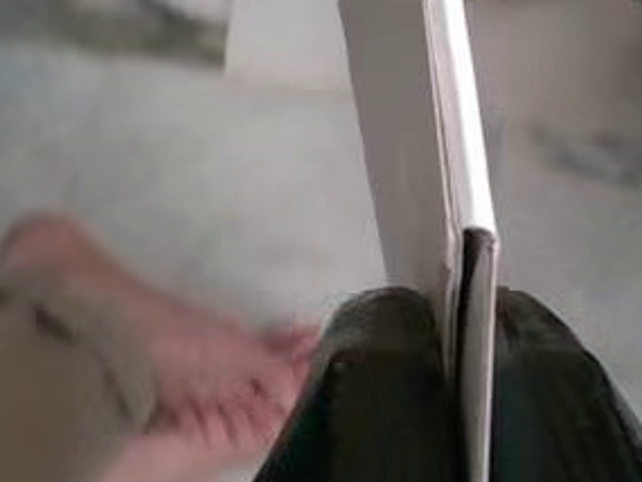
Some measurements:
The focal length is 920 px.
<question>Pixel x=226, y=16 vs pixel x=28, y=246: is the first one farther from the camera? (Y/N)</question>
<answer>Y</answer>
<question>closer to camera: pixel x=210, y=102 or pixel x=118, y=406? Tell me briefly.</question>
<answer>Closer: pixel x=118, y=406</answer>
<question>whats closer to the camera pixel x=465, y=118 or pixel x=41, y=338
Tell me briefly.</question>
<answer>Pixel x=465, y=118 is nearer.</answer>
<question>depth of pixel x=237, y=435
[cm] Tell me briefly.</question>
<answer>Close to 61.3 centimetres.</answer>
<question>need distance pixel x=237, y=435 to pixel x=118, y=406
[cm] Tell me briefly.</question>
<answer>Close to 19.4 centimetres.</answer>
